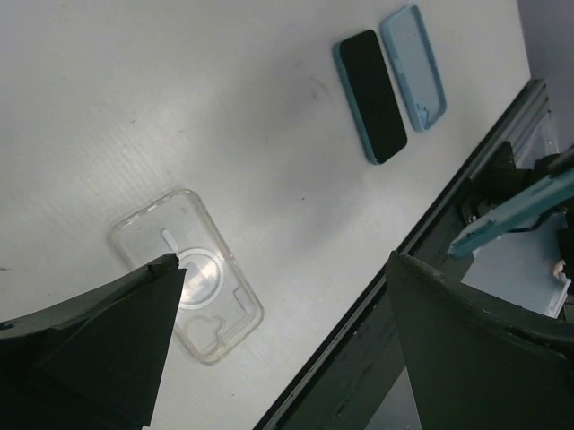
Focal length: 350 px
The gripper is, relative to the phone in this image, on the left.
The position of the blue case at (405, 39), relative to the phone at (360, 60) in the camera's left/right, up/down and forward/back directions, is 6.8 cm to the right, 4.8 cm up and 4.8 cm forward.
